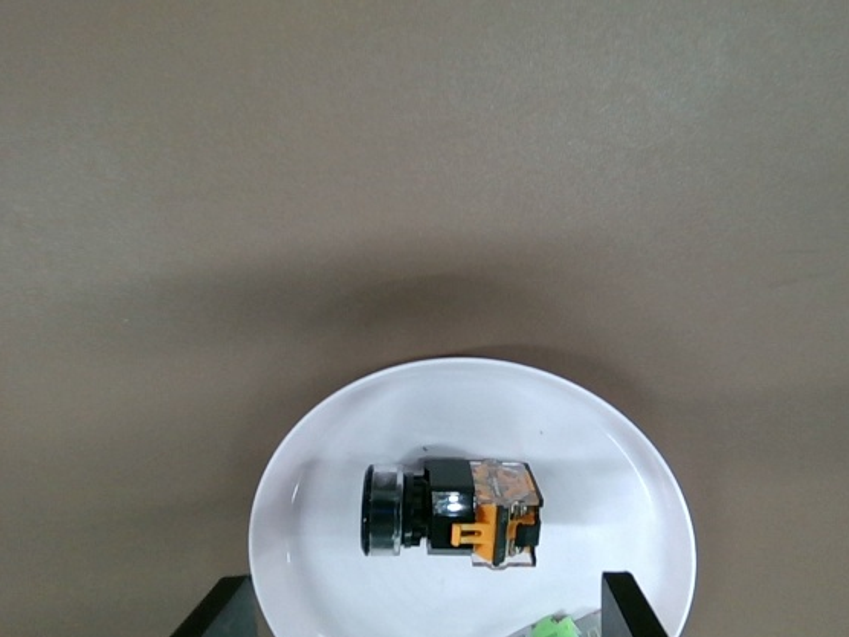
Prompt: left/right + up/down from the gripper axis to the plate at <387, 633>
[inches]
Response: You'd move 1.0 inches left and 3.0 inches down.

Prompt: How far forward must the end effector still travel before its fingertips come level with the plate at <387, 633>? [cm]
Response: Around 10.3 centimeters to go.

